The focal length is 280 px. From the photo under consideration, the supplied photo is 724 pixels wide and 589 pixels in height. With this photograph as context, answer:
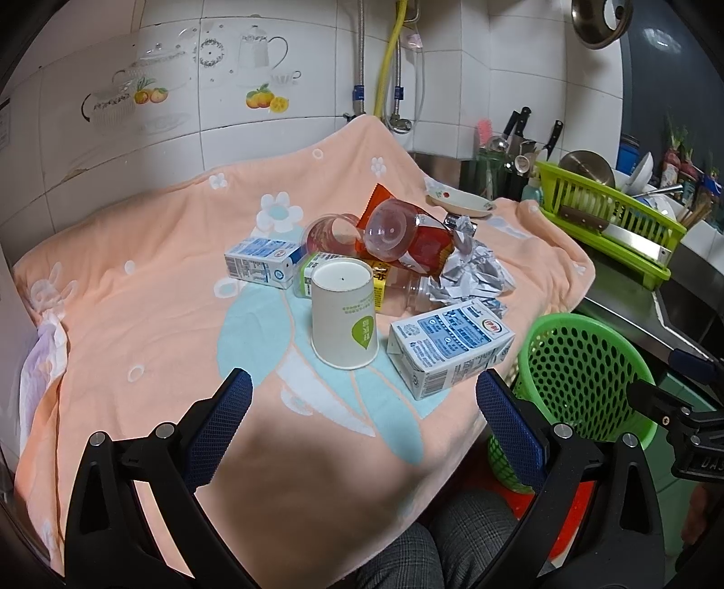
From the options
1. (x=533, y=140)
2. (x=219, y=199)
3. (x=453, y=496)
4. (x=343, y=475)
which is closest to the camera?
(x=343, y=475)

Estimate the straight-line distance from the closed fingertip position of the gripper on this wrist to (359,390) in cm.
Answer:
11.8

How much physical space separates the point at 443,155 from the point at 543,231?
400 millimetres

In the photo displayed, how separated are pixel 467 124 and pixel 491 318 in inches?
28.37

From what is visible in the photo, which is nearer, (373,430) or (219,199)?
(373,430)

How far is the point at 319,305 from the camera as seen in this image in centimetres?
23.3

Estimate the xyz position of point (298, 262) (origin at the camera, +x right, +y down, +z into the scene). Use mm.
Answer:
(-88, -40, 368)

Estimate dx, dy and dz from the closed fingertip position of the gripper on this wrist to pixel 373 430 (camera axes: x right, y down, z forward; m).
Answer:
(0.008, 0.076, 0.074)

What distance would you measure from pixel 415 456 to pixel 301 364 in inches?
5.38

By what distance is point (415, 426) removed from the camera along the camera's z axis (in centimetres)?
20.7

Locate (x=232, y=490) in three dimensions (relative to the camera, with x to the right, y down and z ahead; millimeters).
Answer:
(-95, 143, 147)

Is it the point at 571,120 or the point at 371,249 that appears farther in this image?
the point at 571,120

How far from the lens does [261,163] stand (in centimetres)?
49.5

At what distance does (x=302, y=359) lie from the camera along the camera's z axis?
26.5cm

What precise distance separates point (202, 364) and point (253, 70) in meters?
0.535

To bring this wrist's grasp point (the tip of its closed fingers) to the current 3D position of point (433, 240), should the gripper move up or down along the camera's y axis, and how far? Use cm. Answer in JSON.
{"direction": "up", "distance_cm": 8.9}

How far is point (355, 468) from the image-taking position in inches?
6.90

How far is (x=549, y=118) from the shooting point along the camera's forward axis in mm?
625

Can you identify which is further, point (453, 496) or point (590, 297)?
point (590, 297)

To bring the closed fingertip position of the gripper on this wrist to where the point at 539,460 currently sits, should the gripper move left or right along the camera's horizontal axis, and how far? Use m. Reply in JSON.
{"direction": "right", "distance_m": 0.050}

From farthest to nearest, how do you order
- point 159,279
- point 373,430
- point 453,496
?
point 159,279
point 453,496
point 373,430

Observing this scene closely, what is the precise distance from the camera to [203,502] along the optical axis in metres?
0.134

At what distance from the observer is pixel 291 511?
0.142m

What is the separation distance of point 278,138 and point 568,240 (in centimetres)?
65.6

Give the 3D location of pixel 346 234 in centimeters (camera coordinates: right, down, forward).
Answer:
(-2.2, -7.5, 35.1)

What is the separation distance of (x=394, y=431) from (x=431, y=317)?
111 mm

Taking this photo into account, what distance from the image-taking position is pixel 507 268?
0.413 meters
